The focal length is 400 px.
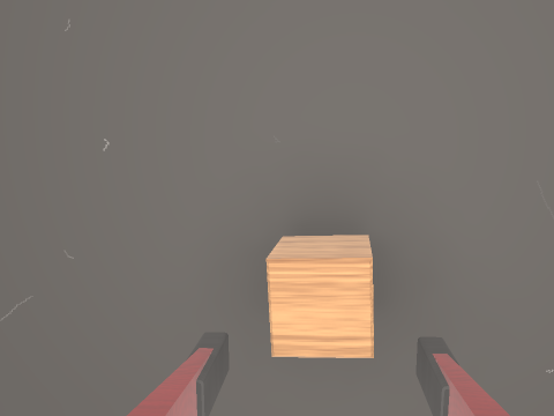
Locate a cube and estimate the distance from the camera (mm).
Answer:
(321, 297), 120 mm

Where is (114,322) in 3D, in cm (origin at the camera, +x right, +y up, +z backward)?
(-6.6, -4.7, -17.1)

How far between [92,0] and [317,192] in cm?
10.6

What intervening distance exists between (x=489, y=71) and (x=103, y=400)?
19.9 cm

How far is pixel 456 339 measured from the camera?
0.479ft

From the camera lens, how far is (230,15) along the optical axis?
0.14m

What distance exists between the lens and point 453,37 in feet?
0.43

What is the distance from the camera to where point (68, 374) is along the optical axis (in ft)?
0.59

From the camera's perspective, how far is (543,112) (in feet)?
0.42

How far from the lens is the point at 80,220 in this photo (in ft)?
0.55

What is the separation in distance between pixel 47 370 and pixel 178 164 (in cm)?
10.7

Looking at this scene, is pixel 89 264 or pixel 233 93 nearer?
pixel 233 93

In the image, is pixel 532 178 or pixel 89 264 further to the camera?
pixel 89 264

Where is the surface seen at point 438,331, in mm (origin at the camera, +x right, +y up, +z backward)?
(61, -46, -147)

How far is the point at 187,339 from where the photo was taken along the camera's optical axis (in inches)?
6.55

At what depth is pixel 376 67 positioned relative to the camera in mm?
136

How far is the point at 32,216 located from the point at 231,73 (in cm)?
9.9

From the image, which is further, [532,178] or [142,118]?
[142,118]
